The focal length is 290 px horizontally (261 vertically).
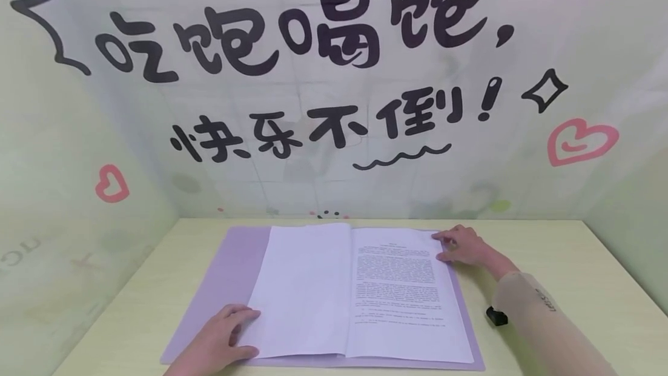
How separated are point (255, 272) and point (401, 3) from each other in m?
0.579

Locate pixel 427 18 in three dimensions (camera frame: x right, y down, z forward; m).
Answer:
(0.135, -0.271, 0.408)

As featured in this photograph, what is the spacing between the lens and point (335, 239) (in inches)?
25.59

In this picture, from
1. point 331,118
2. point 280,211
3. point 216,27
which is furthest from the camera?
point 280,211

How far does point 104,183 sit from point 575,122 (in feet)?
2.884

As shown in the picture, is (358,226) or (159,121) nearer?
(159,121)

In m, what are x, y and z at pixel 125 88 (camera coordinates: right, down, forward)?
(-0.364, -0.192, 0.530)

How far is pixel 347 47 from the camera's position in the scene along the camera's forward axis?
0.444 m

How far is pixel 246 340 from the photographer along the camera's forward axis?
19.82 inches

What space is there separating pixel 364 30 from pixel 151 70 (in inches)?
14.11

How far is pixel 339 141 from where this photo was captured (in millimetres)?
568

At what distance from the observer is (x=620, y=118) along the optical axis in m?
0.481

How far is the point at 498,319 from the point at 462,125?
377mm

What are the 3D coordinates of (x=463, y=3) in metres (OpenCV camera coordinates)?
(0.186, -0.292, 0.399)

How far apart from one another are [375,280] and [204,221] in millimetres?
457

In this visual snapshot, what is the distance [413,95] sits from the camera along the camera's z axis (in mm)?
496

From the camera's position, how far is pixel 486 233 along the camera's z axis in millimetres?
915

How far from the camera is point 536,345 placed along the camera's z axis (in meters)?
0.388

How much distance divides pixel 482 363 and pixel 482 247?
19.6 cm

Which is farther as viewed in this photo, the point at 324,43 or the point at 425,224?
the point at 425,224

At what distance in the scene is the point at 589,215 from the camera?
62.2 cm

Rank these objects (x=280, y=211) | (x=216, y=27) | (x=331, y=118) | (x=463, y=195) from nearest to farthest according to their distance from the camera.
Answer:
(x=216, y=27) < (x=331, y=118) < (x=463, y=195) < (x=280, y=211)
